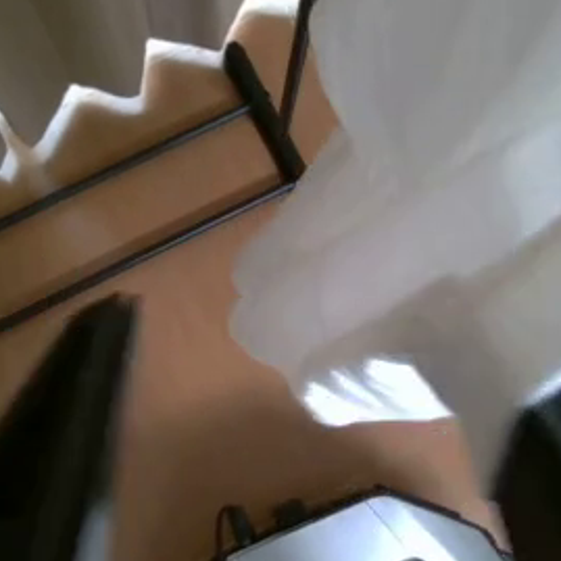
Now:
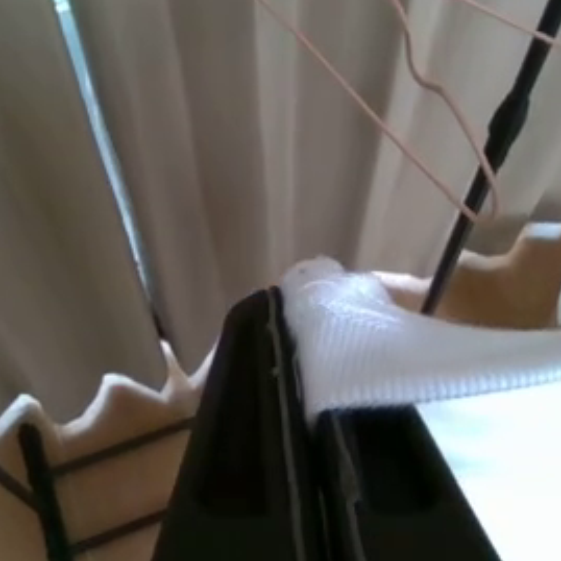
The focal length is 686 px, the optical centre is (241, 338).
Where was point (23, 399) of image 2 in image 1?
out of view
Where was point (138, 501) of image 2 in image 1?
out of view
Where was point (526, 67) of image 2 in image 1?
out of view
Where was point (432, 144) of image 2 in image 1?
out of view
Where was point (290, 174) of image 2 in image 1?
out of view
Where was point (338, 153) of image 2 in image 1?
out of view
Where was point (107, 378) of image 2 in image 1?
out of view
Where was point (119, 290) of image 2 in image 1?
out of view
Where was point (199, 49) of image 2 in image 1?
out of view
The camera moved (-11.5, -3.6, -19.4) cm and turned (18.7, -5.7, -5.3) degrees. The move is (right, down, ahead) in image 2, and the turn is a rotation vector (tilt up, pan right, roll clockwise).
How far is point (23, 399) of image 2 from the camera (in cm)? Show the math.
In image 1: out of view, so can't triangulate
Depth ≈ 141.6 cm
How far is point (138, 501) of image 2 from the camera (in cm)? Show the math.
In image 1: out of view, so can't triangulate
Depth ≈ 136.8 cm
